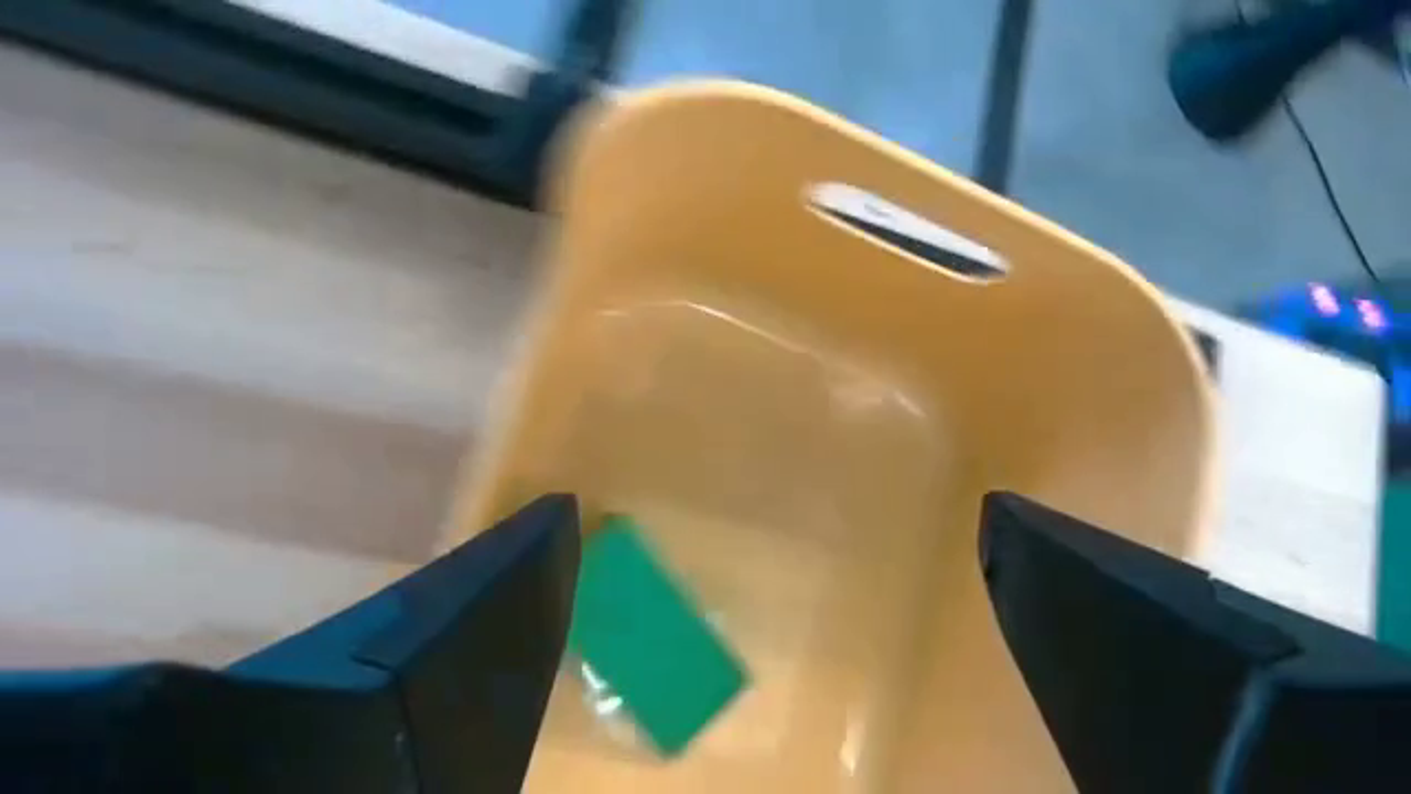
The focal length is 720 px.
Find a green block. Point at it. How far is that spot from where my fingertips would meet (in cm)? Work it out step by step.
Where the fingertips would meet: pixel (788, 523), depth ≈ 10.9 cm
Green block: pixel (651, 629), depth ≈ 16.5 cm
Ahead = object depth − fingertip depth = 16.5 − 10.9 = 5.6 cm
Right of the fingertips ≈ -2.6 cm
Down from the fingertips ≈ 3.4 cm
Total distance = √(ahead² + right² + down²) = √(5.6² + (-2.6)² + 3.4²) = 7.0 cm
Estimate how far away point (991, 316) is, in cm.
17.0
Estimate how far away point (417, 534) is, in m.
0.176
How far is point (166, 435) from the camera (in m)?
0.163
